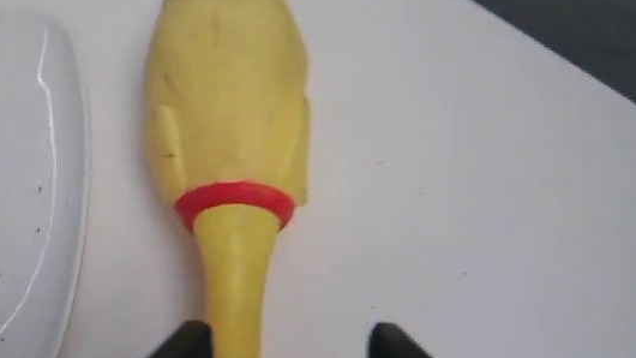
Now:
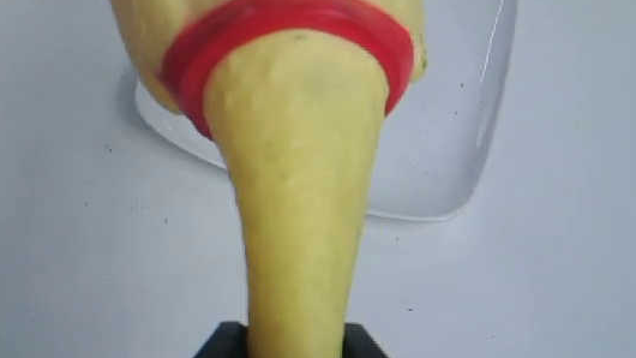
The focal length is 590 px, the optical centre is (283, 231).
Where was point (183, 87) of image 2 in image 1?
moved
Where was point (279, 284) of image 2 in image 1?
moved
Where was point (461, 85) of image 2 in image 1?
[32, 187]
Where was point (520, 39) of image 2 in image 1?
[108, 91]
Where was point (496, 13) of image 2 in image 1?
[63, 69]
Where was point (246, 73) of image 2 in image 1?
moved
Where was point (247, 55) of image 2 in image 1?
moved
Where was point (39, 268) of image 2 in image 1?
out of view
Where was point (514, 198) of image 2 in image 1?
[146, 316]
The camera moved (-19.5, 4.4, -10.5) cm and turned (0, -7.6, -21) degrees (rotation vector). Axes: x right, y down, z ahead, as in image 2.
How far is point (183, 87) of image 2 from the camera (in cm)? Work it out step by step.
Match in image 1: it moved, so can't triangulate
Depth by eye ≈ 11.8 cm
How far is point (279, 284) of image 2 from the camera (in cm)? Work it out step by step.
Match in image 1: it moved, so can't triangulate
Depth by eye ≈ 10.5 cm
